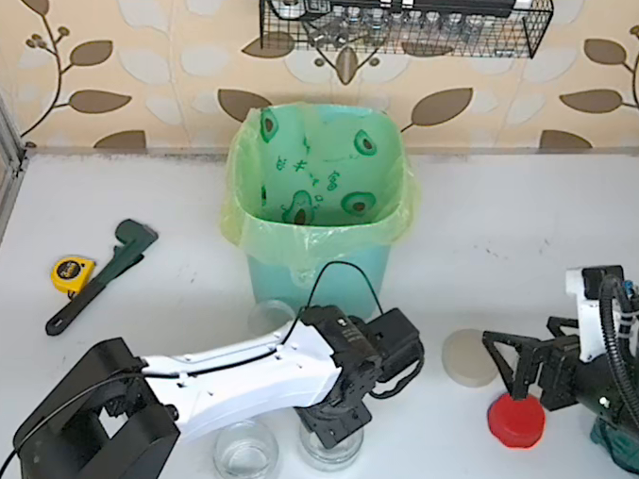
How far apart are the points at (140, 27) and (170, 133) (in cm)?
21.6
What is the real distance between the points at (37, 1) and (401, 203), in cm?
63.4
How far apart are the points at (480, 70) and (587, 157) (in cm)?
27.1
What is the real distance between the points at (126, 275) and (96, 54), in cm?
35.9
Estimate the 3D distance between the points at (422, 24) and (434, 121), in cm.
33.1
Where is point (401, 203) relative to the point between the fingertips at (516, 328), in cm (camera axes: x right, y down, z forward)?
-12.1, -14.0, 4.7
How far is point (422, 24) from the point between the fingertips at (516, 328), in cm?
40.3
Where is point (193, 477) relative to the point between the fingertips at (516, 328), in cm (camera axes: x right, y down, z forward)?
-37.4, 20.0, 9.5
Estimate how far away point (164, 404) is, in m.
0.484
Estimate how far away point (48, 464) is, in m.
0.487
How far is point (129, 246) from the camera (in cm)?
108.6
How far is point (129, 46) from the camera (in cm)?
109.1
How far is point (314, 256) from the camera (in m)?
0.804
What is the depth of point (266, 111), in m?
0.927
